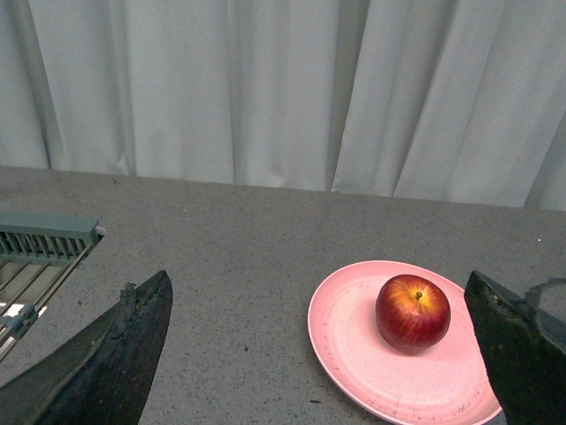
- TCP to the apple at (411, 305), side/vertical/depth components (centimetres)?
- Right by 12.8 centimetres, down by 20.2 centimetres, forward by 19.9 centimetres
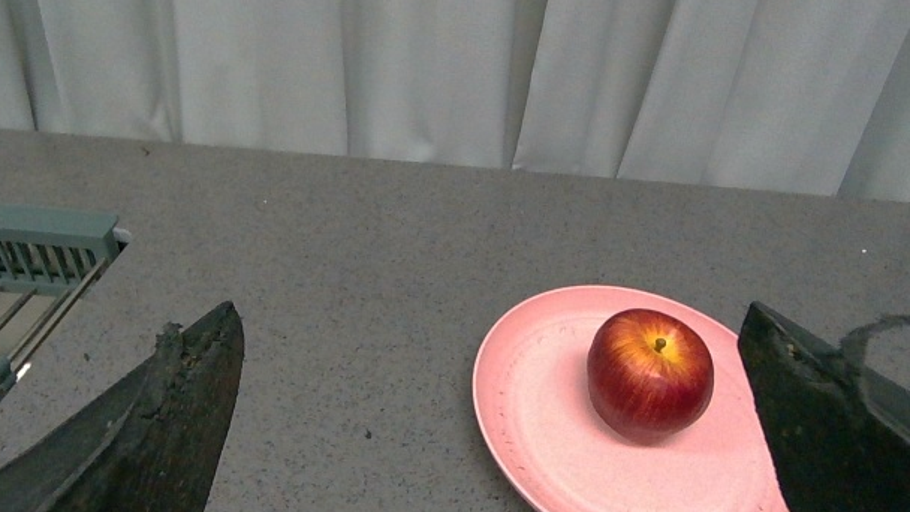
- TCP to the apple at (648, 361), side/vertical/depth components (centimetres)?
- Right by 12.8 centimetres, down by 20.2 centimetres, forward by 19.9 centimetres
